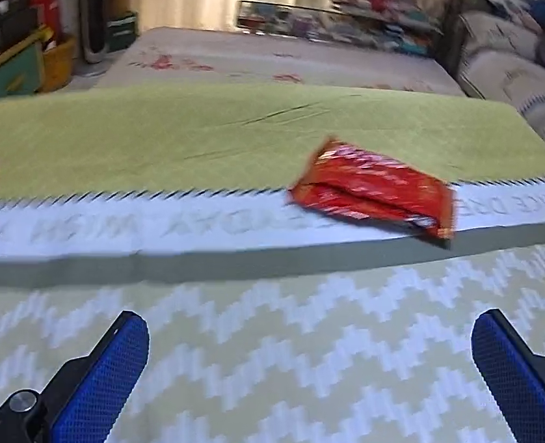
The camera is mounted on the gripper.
What is the distance between the camera and point (112,36) (m)? Number only.
Answer: 2.108
Point (199,118) vs point (190,442): is the first one nearer the camera?
Answer: no
Estimate the true distance between point (402,140) and point (112,36). (in m) Number only.
Answer: 2.345
If you stretched a string from point (228,162) straight to point (190,442), how long would it be (m)? Number only.
Answer: 0.188
From where this photo was taken, how far away is point (228,162) (m)? Number only.
Answer: 0.279
For this image, is point (112,32) less than 3.2m away from the camera?
Answer: yes
